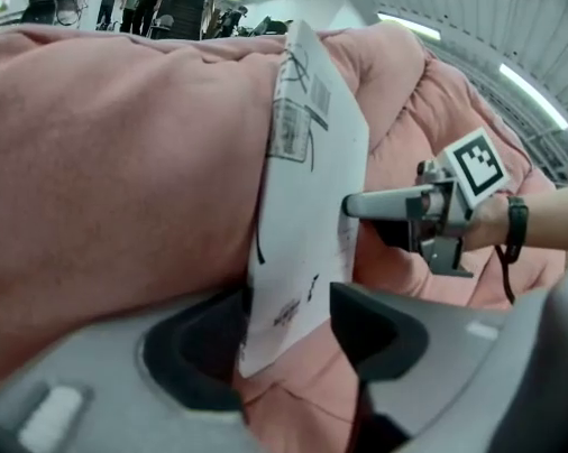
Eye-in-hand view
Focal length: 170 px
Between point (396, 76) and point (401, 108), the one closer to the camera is point (396, 76).
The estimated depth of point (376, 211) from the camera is 14.6 centimeters.
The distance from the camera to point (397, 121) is 22.3 centimeters.
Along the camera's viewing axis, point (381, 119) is 19.7 centimeters out.
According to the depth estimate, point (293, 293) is 12.9 centimeters from the camera.
